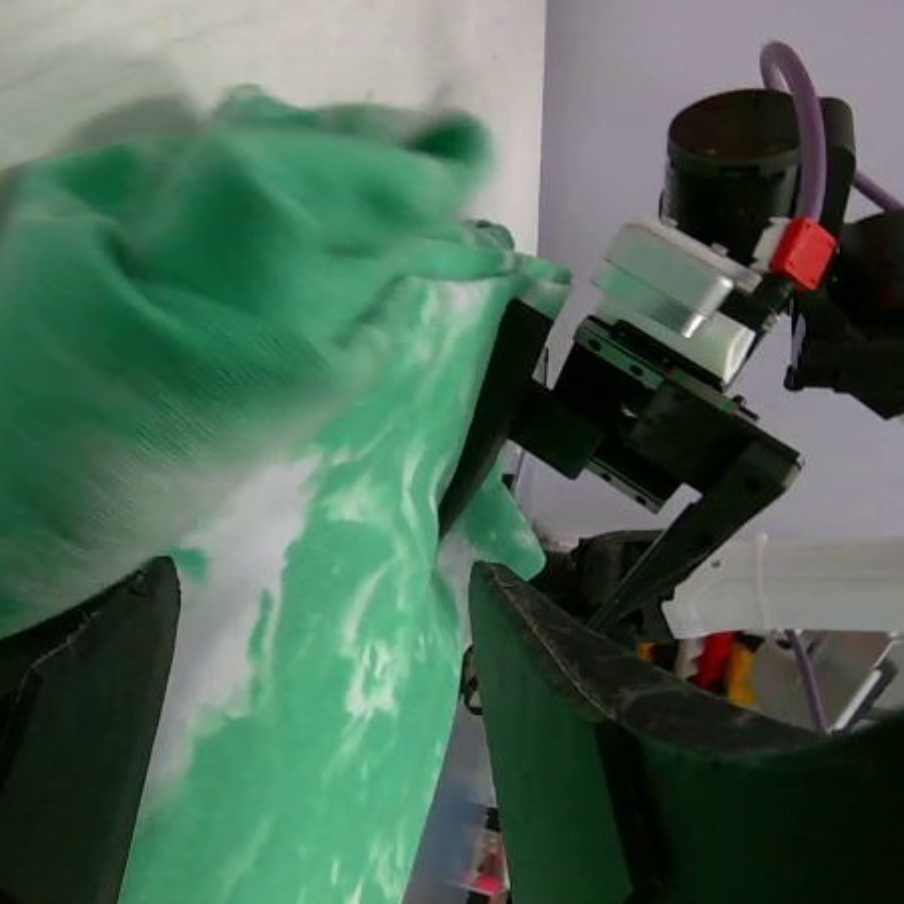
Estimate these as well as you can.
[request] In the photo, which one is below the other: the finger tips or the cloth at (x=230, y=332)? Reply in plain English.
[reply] The finger tips appear below the cloth at (x=230, y=332) in the photo.
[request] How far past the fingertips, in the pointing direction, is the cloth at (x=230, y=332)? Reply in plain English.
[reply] The cloth at (x=230, y=332) lies ahead of the gripper tips, along the gripper axis, by 1.1 cm.
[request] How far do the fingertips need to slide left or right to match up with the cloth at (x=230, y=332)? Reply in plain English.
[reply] The side offset from the fingertips to the cloth at (x=230, y=332) works out to 1.2 cm left.
